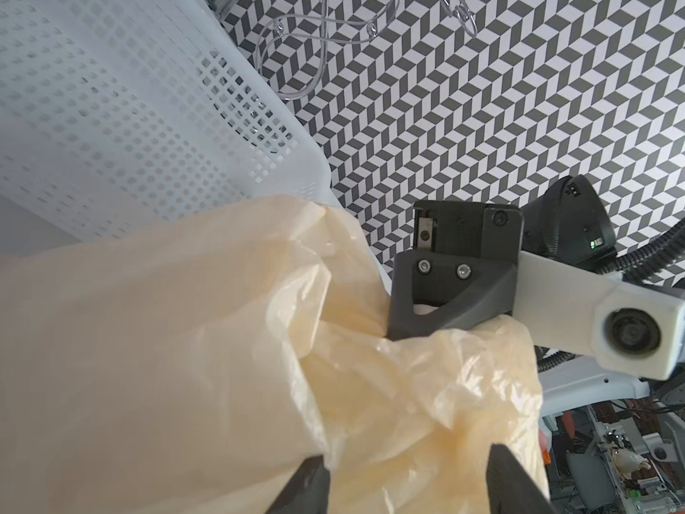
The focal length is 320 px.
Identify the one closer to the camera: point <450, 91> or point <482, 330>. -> point <482, 330>
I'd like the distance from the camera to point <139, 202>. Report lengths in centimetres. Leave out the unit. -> 37.0
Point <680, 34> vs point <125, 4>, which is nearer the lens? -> point <125, 4>
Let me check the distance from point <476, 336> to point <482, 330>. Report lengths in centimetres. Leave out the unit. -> 1.8
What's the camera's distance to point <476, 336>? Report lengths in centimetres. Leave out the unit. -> 11.6
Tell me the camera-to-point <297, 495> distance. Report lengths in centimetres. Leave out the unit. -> 7.3
